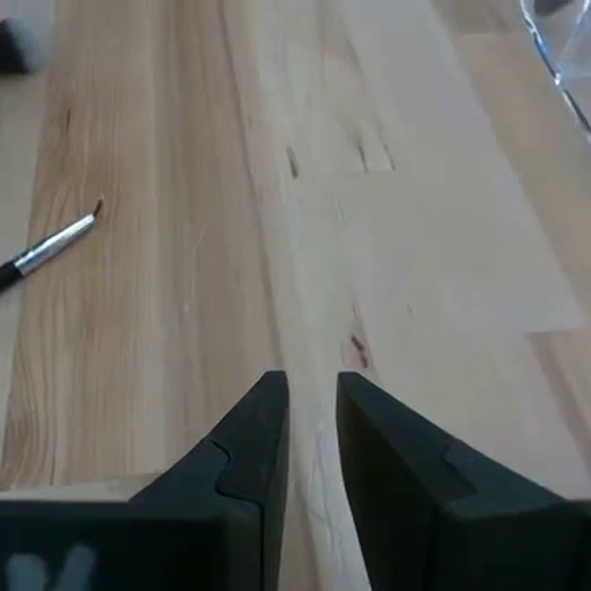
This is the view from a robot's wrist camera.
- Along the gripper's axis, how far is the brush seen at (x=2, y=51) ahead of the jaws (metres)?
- approximately 0.138m
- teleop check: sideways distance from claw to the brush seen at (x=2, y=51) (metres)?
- left: 0.114m
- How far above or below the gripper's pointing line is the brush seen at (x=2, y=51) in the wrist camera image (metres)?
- up: 0.075m
